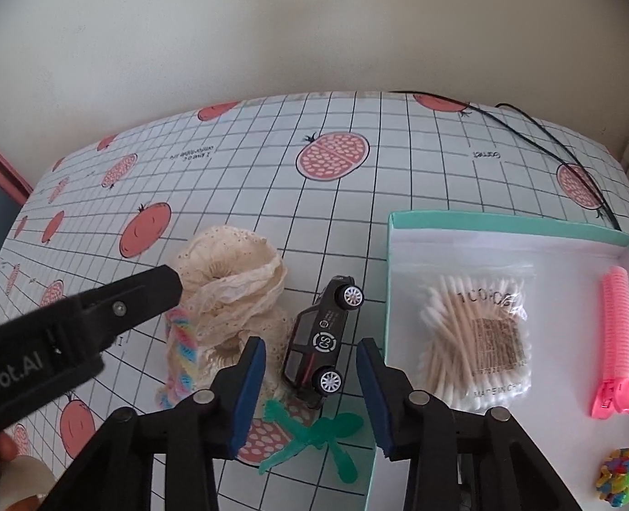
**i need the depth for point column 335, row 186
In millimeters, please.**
222 millimeters

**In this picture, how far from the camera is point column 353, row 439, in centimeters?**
12.9 centimeters

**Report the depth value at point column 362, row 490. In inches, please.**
4.4 inches

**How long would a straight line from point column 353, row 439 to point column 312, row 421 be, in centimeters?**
2.6 centimeters

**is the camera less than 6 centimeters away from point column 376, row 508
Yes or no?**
No

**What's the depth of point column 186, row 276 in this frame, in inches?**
6.1 inches

